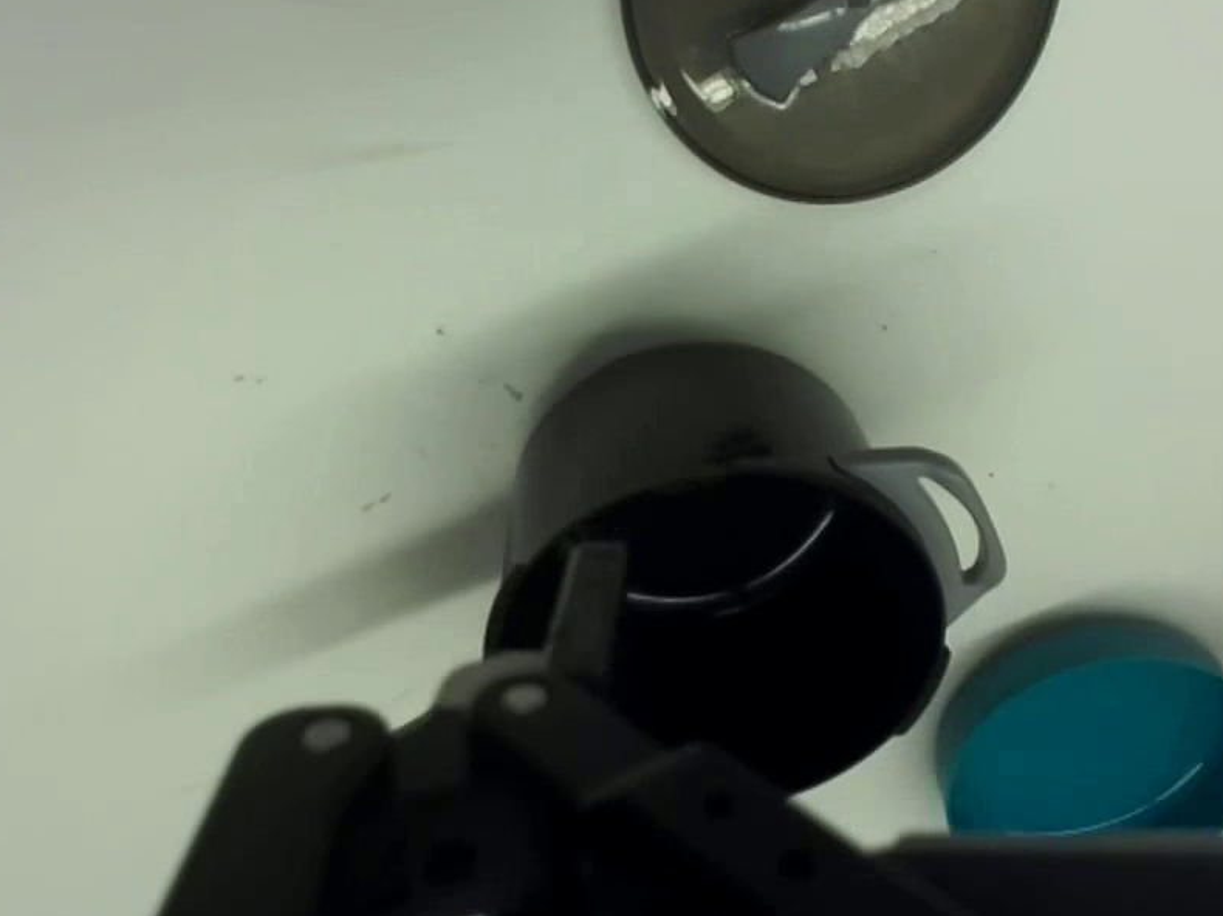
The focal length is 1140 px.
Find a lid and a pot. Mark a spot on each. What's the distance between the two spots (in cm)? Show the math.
Lid: at (842, 132), depth ~ 30.9 cm
Pot: at (672, 412), depth ~ 29.2 cm
Difference across the image ~ 9.0 cm
Depth difference = 30.9 - 29.2 = 1.7 cm
Total distance = sqrt(difference across the image**2 + depth difference**2) = sqrt(9.0**2 + 1.7**2) = 9.2 cm
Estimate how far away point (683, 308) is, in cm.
33.2
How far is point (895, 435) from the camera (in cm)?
36.1
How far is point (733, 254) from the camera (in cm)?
32.6
